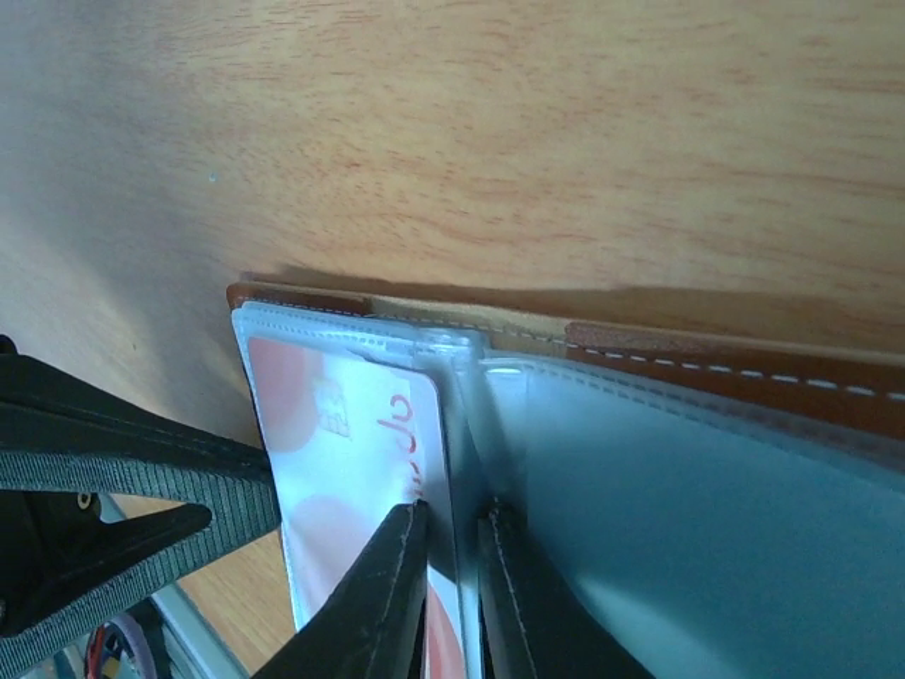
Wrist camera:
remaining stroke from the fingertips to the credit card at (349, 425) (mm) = 11
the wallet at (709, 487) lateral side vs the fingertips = right
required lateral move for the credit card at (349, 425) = left
